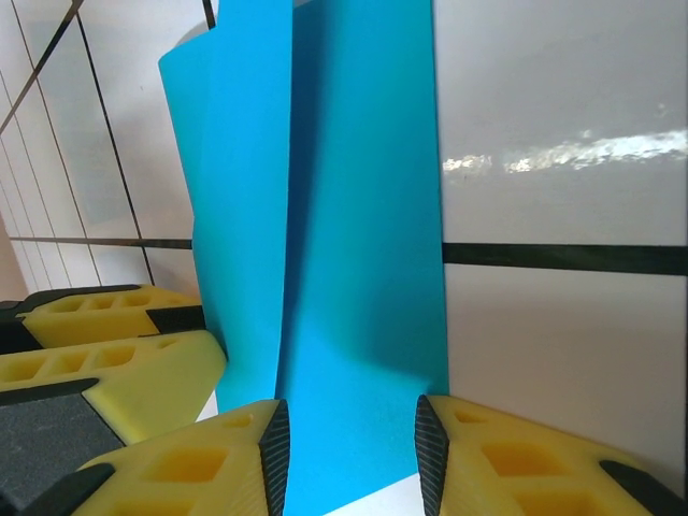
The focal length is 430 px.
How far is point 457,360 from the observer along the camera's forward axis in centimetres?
8.4

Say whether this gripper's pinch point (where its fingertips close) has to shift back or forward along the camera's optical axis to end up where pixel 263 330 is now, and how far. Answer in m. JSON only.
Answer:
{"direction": "forward", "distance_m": 0.030}

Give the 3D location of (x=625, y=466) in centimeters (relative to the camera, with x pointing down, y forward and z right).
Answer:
(2.9, 6.1, 4.1)

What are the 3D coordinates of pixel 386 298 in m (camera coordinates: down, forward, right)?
(0.008, 0.092, 0.009)

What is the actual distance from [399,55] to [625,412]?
6.8 centimetres

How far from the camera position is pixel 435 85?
0.233ft

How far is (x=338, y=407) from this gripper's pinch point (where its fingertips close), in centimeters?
2.4

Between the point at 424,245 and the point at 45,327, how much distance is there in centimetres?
13.3

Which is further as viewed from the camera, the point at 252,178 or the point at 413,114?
the point at 252,178

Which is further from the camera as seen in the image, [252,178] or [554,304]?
[252,178]

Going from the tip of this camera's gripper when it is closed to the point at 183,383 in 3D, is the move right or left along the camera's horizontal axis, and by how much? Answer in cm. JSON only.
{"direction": "left", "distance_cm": 5.0}

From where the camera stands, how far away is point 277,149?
0.312ft

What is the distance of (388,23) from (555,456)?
77mm

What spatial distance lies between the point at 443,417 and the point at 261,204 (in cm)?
6.3

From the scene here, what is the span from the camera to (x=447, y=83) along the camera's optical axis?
0.069 metres

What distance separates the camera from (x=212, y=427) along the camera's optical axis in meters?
0.075

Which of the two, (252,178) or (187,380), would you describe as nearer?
(252,178)

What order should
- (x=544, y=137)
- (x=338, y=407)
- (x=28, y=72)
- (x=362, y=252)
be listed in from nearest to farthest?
(x=544, y=137) < (x=362, y=252) < (x=338, y=407) < (x=28, y=72)

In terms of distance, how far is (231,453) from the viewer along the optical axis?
0.067 metres

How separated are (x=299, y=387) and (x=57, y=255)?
323mm

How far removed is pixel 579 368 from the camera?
0.220 feet

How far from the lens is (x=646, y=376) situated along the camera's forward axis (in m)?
0.061

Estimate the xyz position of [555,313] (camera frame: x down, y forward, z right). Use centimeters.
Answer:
(0.8, 6.8, 3.4)

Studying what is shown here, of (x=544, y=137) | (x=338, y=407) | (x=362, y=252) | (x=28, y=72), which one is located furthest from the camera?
(x=28, y=72)

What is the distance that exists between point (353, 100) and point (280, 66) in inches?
0.66

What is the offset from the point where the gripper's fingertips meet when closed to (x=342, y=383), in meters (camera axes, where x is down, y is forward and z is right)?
(-0.003, 0.018, -0.002)

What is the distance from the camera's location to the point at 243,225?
111mm
